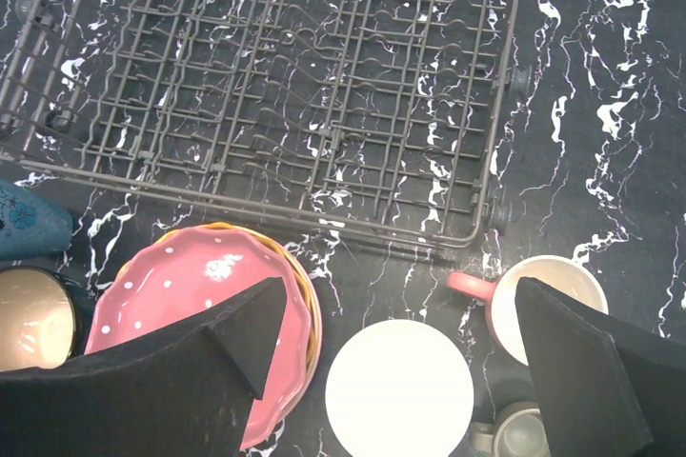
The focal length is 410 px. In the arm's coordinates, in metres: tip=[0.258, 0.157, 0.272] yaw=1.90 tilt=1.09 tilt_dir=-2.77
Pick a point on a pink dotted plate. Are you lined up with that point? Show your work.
Pink dotted plate: pixel (191, 270)
Where the gripper would land, going straight down: (423, 308)
Gap right in the picture: about -0.208 m
Gap up in the picture: about 0.034 m
Picture right, in the arm's axes = (cos(yaw), sin(yaw)) = (cos(1.90), sin(1.90)) = (-0.323, 0.946)
Picture up, in the arm's axes = (-sin(yaw), cos(yaw)) = (-0.946, -0.323)
Move = gap right * picture right + gap up * picture up = -0.208 * (-0.323, 0.946) + 0.034 * (-0.946, -0.323) = (0.035, -0.208) m
Target = tip + move = (0.258, 0.157) + (0.035, -0.208) = (0.293, -0.051) m
Length of the move = sqrt(0.035^2 + (-0.208)^2) = 0.211 m
Lined up (within 0.02 m)? 0.211 >= 0.02, so no
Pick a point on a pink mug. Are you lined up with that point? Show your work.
Pink mug: pixel (551, 268)
Where the gripper would land, going straight down: (423, 308)
Gap right in the picture: about 0.099 m
Gap up in the picture: about 0.024 m
Picture right, in the arm's axes = (cos(yaw), sin(yaw)) = (cos(1.90), sin(1.90)) = (-0.323, 0.946)
Picture up, in the arm's axes = (-sin(yaw), cos(yaw)) = (-0.946, -0.323)
Move = gap right * picture right + gap up * picture up = 0.099 * (-0.323, 0.946) + 0.024 * (-0.946, -0.323) = (-0.055, 0.086) m
Target = tip + move = (0.258, 0.157) + (-0.055, 0.086) = (0.203, 0.243) m
Length of the move = sqrt((-0.055)^2 + 0.086^2) = 0.102 m
Lined up (within 0.02 m)? 0.102 >= 0.02, so no
